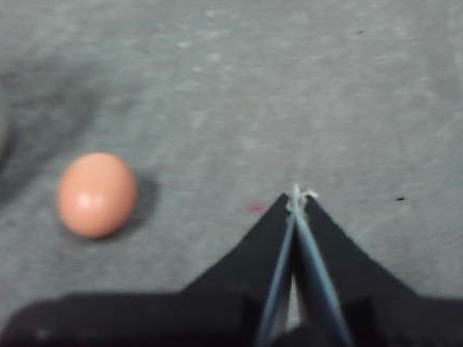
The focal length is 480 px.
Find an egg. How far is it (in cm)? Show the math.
Pixel: (95, 194)
Edges: (84, 236), (108, 153)
Apparent span = sqrt((108 - 84)^2 + (236 - 153)^2) = 86 px
True span: about 5.1 cm
Depth = focal length * true span / apparent span = 480 * 5.1 / 86 = 28.5 cm
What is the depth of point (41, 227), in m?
0.30
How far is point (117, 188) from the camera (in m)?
0.28
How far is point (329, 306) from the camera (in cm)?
8.1
